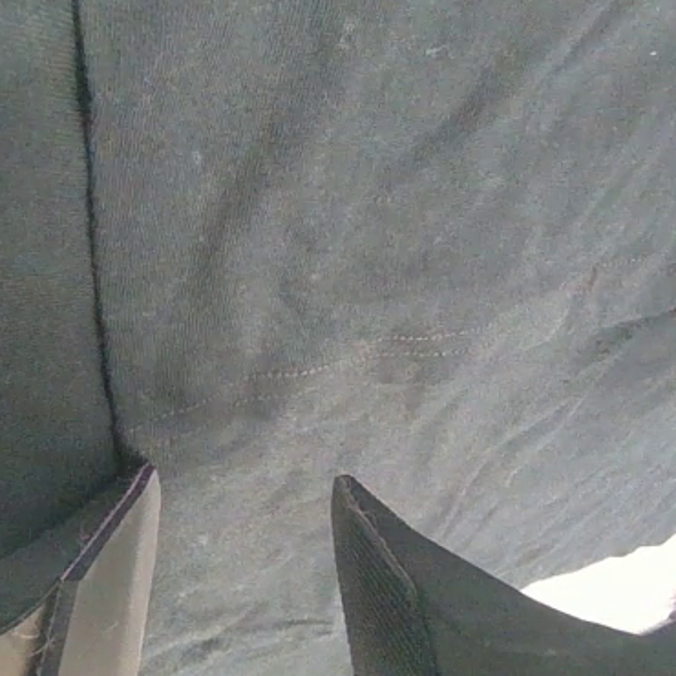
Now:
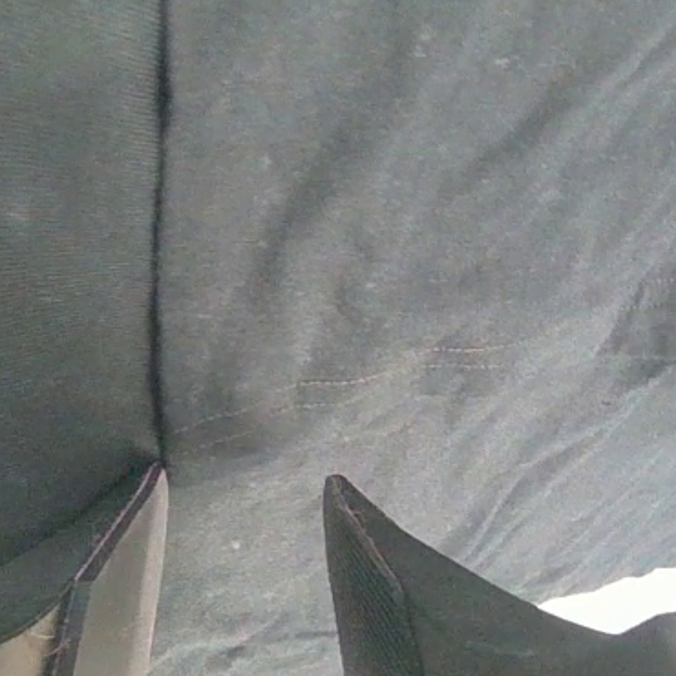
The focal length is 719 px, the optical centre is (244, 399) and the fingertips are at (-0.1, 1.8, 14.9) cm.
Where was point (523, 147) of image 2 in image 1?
[461, 135]
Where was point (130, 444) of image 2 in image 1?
[88, 446]
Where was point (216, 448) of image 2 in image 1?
[173, 445]
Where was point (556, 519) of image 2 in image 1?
[530, 502]
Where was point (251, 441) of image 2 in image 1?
[208, 436]
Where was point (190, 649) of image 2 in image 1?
[165, 643]
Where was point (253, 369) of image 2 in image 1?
[202, 365]
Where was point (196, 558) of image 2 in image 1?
[165, 556]
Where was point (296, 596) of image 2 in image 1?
[268, 587]
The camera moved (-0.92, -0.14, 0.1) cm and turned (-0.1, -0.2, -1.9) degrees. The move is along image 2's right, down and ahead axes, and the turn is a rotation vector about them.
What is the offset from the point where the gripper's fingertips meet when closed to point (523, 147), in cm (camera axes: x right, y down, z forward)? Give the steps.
Match in image 1: (461, 135)
Lens distortion: small
Corrected for the turn = (461, 135) rotated by (0.1, 0.2, 1.9) degrees = (473, 141)
Shift in x = 473 - 523 = -50 px
Pixels from centre = 473 - 244 = 229 px
Depth = (focal length * move right - pixels from centre * move ahead) / shift = (719 * (-0.92) - 229 * 0.1) / (-50) = (-661.48 - 22.9) / (-50) = -684.38 / (-50) = 13.7 cm
Right of the camera = (x - centre x) * depth / focal length = (523 - 244) * 13.7 / 719 = 5.3 cm
Down from the camera = (y - centre y) * depth / focal length = (147 - 399) * 13.7 / 719 = -4.8 cm
From the fingertips = (right, down, depth) - fingertips = (5.3, -4.8, 13.7) - (-0.1, 1.8, 14.9) = (5.4, -6.6, -1.2) cm
If I closed now, would that point be between the fingertips? no
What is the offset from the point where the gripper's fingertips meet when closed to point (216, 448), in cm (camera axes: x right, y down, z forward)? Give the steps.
Match in image 1: (173, 445)
Lens distortion: small
Corrected for the turn = (173, 445) rotated by (0.1, 0.2, 1.9) degrees = (174, 441)
Shift in x = 174 - 216 = -42 px
Pixels from centre = 174 - 244 = -70 px
Depth = (focal length * move right - pixels from centre * move ahead) / shift = (719 * (-0.92) - (-70) * 0.1) / (-42) = (-661.48 - (-7)) / (-42) = -654.48 / (-42) = 15.6 cm
Right of the camera = (x - centre x) * depth / focal length = (216 - 244) * 15.6 / 719 = -0.6 cm
Down from the camera = (y - centre y) * depth / focal length = (448 - 399) * 15.6 / 719 = 1.1 cm
From the fingertips = (right, down, depth) - fingertips = (-0.6, 1.1, 15.6) - (-0.1, 1.8, 14.9) = (-0.5, -0.7, 0.7) cm
If I closed now, would that point be between the fingertips? maybe
